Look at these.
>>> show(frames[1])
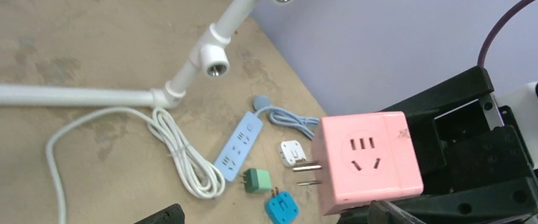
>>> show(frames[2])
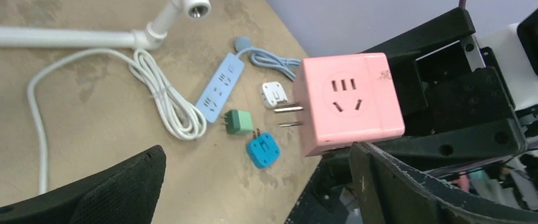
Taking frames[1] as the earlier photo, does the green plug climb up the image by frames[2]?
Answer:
yes
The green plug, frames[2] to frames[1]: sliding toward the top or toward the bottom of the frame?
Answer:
toward the bottom
